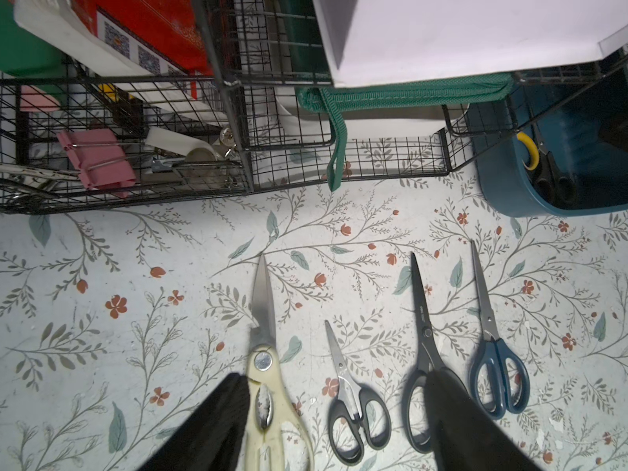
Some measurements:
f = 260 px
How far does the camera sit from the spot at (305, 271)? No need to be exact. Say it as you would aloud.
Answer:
Twenty-six centimetres.
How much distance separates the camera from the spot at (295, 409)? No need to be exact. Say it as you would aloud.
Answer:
Twenty-four centimetres.
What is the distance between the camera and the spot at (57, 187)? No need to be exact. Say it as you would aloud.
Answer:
Twenty-four centimetres.
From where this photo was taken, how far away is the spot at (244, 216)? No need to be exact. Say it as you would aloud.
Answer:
Twenty-six centimetres.
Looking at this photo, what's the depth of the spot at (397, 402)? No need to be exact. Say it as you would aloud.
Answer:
Twenty-five centimetres.
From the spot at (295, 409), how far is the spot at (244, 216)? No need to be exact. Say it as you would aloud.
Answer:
Seventeen centimetres.
